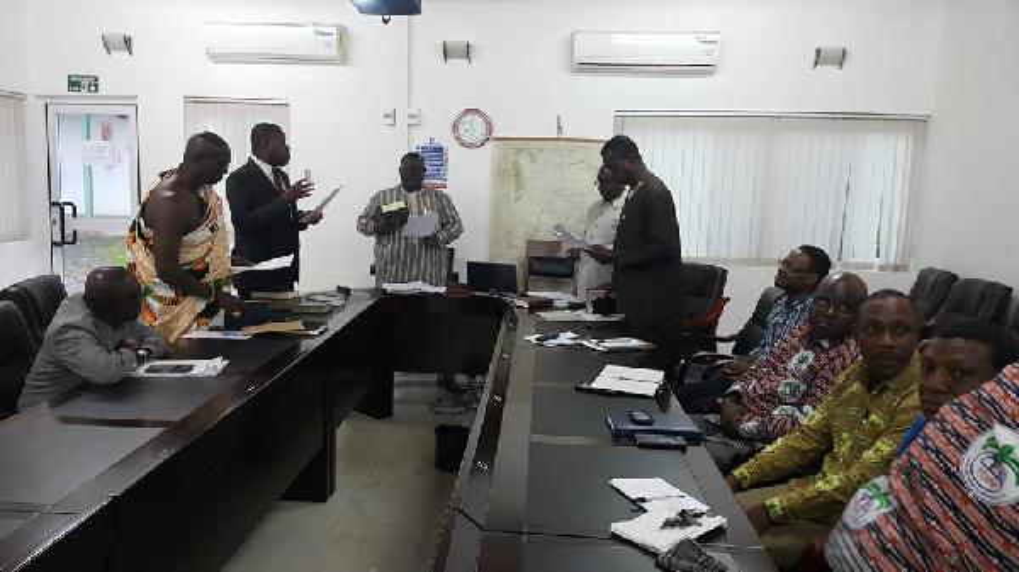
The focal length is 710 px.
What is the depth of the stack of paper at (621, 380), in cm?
231.4
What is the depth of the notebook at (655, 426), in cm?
184.4
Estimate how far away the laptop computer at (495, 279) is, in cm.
428.1
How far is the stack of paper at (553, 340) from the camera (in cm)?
294.3
